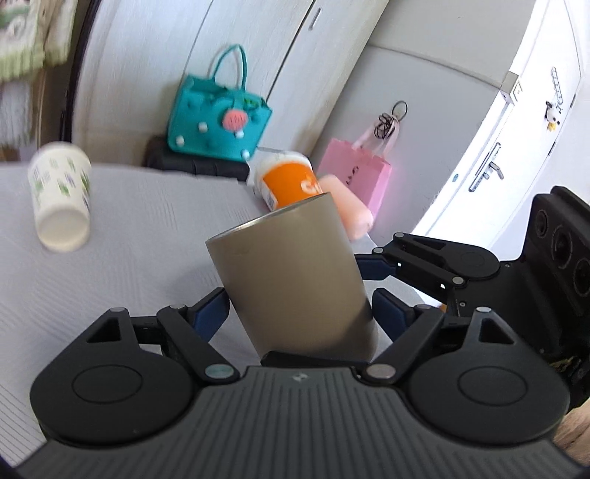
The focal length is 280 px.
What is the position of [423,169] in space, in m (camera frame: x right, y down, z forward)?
(0.425, -0.197, 0.860)

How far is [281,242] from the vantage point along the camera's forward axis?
114 mm

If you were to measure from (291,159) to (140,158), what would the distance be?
2.466ft

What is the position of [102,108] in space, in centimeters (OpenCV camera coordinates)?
(-62.9, -37.9, 65.1)

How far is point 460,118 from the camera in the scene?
73.7 centimetres

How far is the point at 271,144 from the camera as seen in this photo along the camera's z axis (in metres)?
1.152

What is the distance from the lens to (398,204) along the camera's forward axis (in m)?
0.937

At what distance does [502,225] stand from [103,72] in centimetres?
184.3

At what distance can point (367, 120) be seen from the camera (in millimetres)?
1069

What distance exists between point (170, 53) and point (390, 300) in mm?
917

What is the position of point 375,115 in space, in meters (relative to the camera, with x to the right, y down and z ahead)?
(0.313, -0.458, 1.036)

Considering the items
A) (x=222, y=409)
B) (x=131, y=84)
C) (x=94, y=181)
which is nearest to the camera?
(x=222, y=409)

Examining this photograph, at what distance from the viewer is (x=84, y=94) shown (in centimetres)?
58.0

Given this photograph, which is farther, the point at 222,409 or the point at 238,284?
the point at 238,284

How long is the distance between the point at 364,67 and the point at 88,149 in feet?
3.855

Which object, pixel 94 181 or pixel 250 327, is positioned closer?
pixel 250 327

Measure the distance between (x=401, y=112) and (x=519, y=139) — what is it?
0.526m

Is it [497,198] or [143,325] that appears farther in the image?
[497,198]

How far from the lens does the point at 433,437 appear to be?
0.118 feet

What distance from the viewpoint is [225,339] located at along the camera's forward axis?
19.7 centimetres

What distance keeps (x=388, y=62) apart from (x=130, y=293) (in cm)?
120.9

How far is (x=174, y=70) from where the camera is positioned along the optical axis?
717 mm

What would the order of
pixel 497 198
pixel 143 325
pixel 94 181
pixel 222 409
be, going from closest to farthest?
1. pixel 222 409
2. pixel 143 325
3. pixel 94 181
4. pixel 497 198
